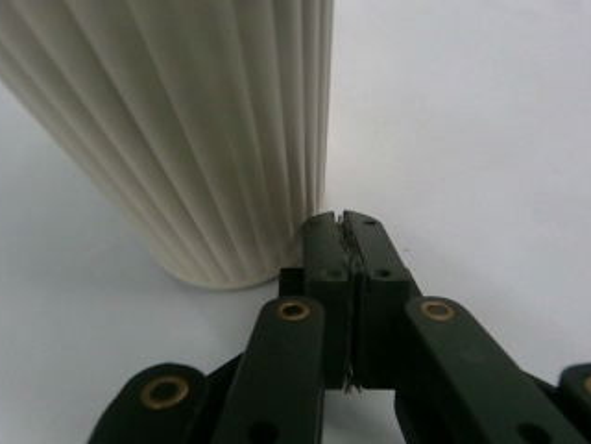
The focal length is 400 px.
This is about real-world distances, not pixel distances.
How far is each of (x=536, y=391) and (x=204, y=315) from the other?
0.270 feet

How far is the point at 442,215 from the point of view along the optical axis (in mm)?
121

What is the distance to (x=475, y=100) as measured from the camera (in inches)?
5.49

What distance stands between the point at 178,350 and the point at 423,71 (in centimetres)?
12.5

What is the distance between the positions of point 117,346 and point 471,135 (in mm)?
126

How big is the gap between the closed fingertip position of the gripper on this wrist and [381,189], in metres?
0.026

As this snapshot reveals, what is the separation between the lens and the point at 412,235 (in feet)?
0.387

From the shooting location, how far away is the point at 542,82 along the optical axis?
14.2 cm

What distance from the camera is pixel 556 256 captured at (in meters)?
0.113

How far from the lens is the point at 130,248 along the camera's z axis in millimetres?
120

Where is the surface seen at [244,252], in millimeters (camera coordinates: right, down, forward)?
(-10, 6, 83)

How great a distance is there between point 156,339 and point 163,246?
39 millimetres

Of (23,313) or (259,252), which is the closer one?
(259,252)

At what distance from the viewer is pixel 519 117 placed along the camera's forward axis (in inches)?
5.33

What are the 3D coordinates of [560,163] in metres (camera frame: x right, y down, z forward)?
(0.085, -0.019, 0.127)

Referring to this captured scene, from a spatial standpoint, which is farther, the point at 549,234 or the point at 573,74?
the point at 573,74

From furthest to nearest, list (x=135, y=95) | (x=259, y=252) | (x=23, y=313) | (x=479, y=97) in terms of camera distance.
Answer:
(x=479, y=97) → (x=23, y=313) → (x=259, y=252) → (x=135, y=95)

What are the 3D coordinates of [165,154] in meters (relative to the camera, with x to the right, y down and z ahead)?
(-0.021, -0.011, 0.067)

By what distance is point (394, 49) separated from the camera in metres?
0.152

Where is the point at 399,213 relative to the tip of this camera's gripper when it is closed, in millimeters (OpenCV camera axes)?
(20, -9, 9)

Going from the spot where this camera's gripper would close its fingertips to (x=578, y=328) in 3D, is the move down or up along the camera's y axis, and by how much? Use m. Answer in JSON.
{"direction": "down", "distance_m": 0.022}

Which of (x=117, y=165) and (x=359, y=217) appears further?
(x=359, y=217)

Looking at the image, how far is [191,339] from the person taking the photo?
0.354 feet

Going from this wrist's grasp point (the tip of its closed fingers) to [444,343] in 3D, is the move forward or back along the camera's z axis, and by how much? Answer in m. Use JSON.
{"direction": "back", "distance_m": 0.052}

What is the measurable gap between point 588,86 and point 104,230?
0.564ft

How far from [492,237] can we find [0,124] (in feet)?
0.555

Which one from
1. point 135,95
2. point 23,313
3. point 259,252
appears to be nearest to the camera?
point 135,95
